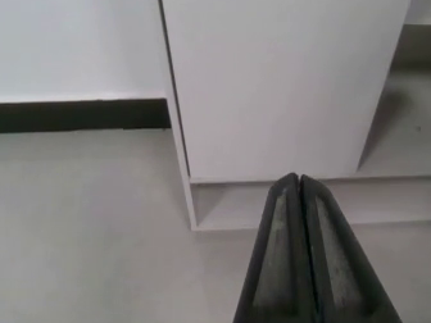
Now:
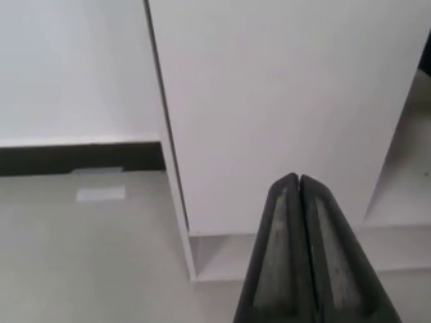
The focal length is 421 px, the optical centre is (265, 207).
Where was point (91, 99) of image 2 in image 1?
[97, 55]
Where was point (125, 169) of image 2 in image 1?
[130, 126]
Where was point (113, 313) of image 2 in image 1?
[119, 257]
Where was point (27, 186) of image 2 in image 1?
[35, 142]
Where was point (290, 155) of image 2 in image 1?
[288, 96]
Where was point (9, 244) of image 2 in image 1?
[18, 194]
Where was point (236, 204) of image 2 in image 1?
[237, 146]
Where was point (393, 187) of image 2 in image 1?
[385, 140]
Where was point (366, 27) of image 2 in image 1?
out of view
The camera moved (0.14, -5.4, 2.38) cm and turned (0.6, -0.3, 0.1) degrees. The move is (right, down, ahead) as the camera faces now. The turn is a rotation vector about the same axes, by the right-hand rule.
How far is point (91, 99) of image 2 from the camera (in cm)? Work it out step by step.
Match in image 1: (97, 55)
Lens distortion: small
Without the rotation = (97, 55) rotated by (-0.6, 0.3, -0.1) degrees = (100, 61)
Disparity in y = 61 − 99 = -38 px
Pixels from centre = 61 − 207 = -146 px
Depth = (focal length × move down − pixels from centre × move ahead) ÷ disparity = (421 × (-5.4) − (-146) × 2.38) ÷ (-38) = (-2273.4 − (-347.48)) ÷ (-38) = -1925.92 ÷ (-38) = 50.7 cm
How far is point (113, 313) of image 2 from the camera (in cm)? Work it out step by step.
Match in image 1: (119, 257)
Lens distortion: small
Without the rotation = (119, 257) rotated by (-0.6, 0.3, -0.1) degrees = (121, 262)
Disparity in y = 262 − 313 = -51 px
Pixels from centre = 262 − 207 = 55 px
Depth = (focal length × move down − pixels from centre × move ahead) ÷ disparity = (421 × (-5.4) − 55 × 2.38) ÷ (-51) = (-2273.4 − 130.9) ÷ (-51) = -2404.3 ÷ (-51) = 47.1 cm
